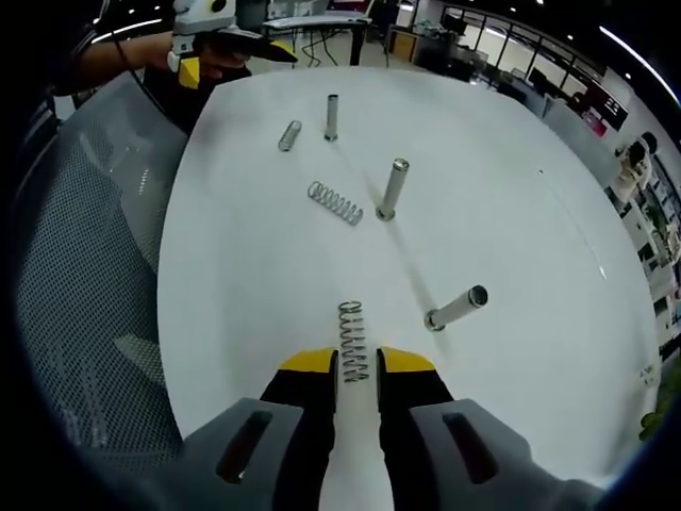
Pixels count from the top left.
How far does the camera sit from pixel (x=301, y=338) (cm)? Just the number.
13.7

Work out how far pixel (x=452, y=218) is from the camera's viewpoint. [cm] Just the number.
20.2

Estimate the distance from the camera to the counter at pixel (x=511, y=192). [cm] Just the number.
24.3

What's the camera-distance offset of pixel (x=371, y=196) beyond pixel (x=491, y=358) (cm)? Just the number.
7.0

